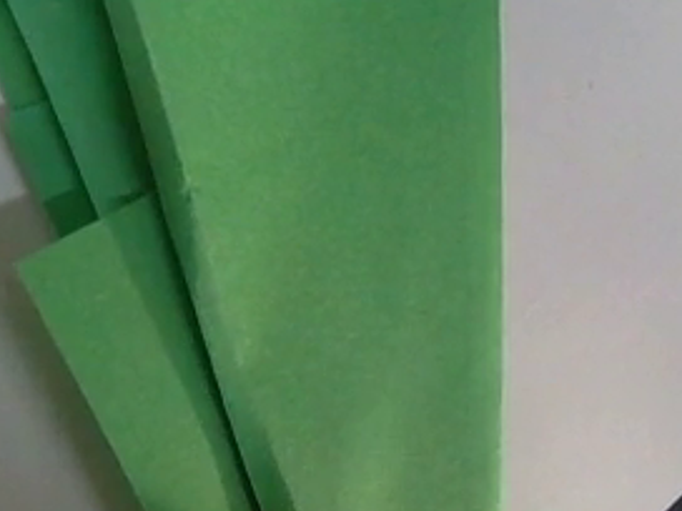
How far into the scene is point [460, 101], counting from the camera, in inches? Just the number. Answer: 3.6
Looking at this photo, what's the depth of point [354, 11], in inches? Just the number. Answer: 3.3
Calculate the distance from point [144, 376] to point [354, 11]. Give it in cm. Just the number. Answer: 3.5
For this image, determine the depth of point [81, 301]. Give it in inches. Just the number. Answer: 2.8
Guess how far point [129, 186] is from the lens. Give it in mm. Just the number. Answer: 75
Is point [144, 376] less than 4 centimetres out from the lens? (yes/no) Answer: no
